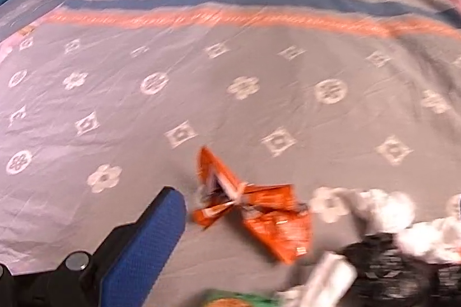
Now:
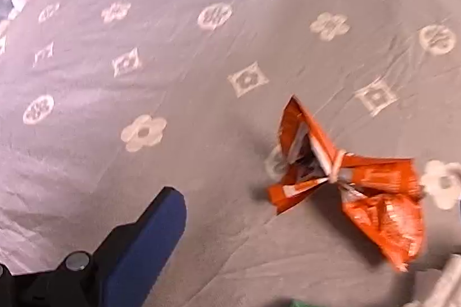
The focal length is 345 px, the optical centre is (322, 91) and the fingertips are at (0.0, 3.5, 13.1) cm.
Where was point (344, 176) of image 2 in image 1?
[245, 200]
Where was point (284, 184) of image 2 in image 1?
[205, 208]
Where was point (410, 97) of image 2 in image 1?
[305, 140]
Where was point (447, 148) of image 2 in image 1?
[334, 177]
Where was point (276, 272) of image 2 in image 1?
[203, 271]
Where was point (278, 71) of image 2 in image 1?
[203, 127]
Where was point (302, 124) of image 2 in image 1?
[210, 165]
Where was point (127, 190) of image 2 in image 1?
[95, 221]
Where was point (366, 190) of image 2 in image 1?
[262, 209]
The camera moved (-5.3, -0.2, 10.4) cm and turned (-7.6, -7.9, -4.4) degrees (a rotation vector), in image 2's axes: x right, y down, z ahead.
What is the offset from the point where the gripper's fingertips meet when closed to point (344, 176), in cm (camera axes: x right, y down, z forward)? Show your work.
Same point in image 1: (245, 200)
Lens distortion: too large to triangulate
Depth ≈ 23.6 cm
Right of the camera = (x - centre x) · depth / focal length = (344 - 322) · 23.6 / 345 = 1.5 cm
Down from the camera = (y - centre y) · depth / focal length = (176 - 91) · 23.6 / 345 = 5.8 cm
From the fingertips = (right, down, depth) - fingertips = (1.5, 5.8, 23.6) - (0.0, 3.5, 13.1) = (1.5, 2.3, 10.5) cm
Between the fingers? no
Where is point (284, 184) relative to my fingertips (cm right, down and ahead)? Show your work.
Same point in image 1: (205, 208)
Lens distortion: too large to triangulate
Depth ≈ 25.1 cm
Right of the camera ≈ -2.9 cm
Down from the camera ≈ 6.9 cm
From the fingertips = (right, down, depth) - fingertips = (-2.9, 6.9, 25.1) - (0.0, 3.5, 13.1) = (-2.9, 3.4, 12.0) cm
Between the fingers? no
